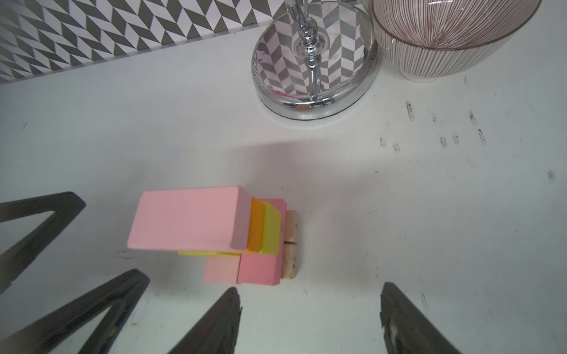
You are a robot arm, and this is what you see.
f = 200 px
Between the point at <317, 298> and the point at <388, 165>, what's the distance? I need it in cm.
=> 12.6 cm.
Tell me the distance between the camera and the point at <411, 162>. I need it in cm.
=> 18.1 cm.
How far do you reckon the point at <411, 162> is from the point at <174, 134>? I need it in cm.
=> 27.5 cm.
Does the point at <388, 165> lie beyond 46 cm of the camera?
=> Nope.
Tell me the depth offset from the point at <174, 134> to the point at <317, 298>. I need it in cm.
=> -9.2 cm.
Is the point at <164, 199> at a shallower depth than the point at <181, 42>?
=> Yep.
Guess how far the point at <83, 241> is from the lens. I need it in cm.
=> 22.2 cm.
